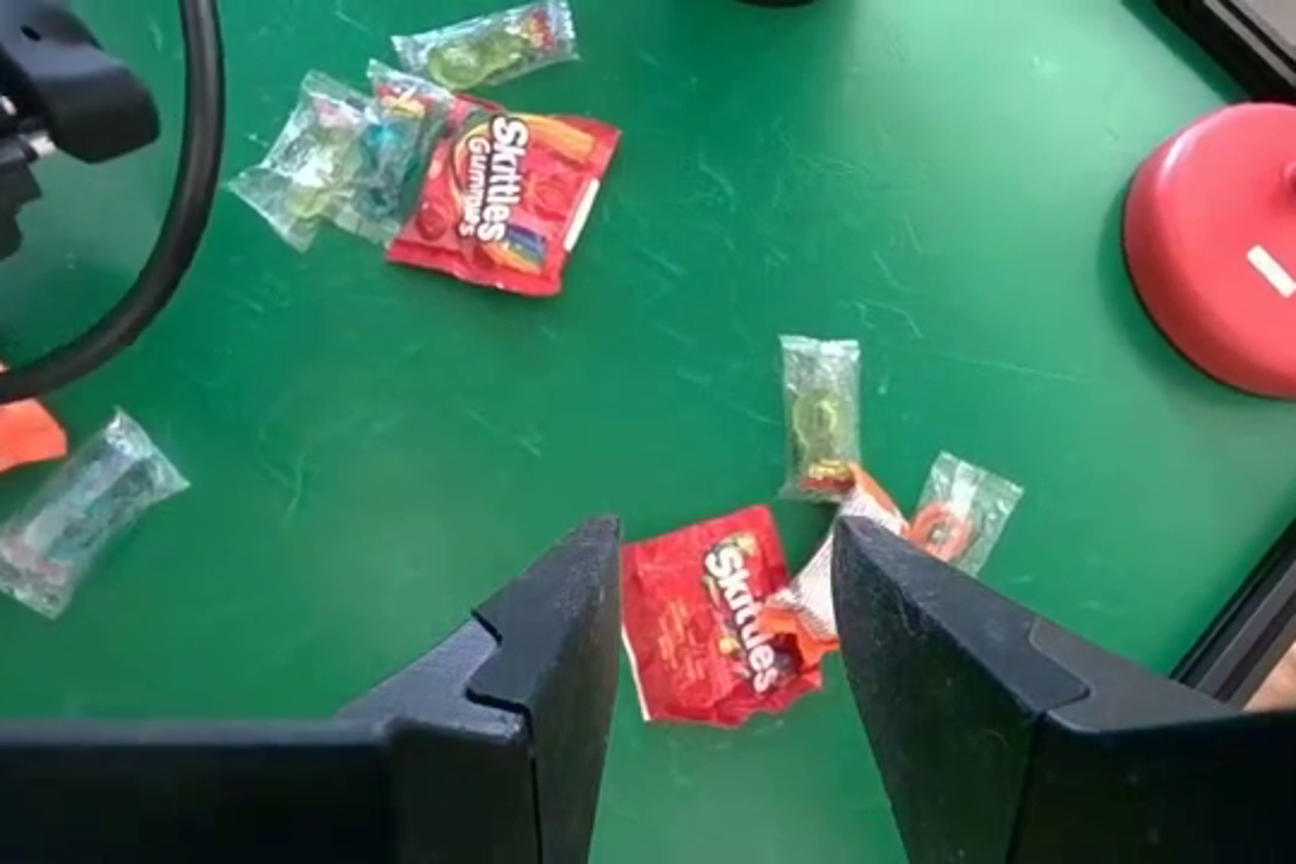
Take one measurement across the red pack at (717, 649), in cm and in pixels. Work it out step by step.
True size ≈ 7.8 cm
Opposite edges: (682, 531), (740, 724)
Apparent size = √((740 − 682)² + (724 − 531)²) = 202 px
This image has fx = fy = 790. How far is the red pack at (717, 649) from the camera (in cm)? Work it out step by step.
Depth = focal length × true size / apparent size = 790 × 7.8 / 202 = 30.5 cm
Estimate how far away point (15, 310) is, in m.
0.316
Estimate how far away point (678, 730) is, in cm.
30.8
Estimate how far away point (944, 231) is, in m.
0.374
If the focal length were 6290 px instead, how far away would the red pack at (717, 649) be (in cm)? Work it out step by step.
Depth = focal length × true size / apparent size = 6290 × 7.8 / 202 = 242.9 cm
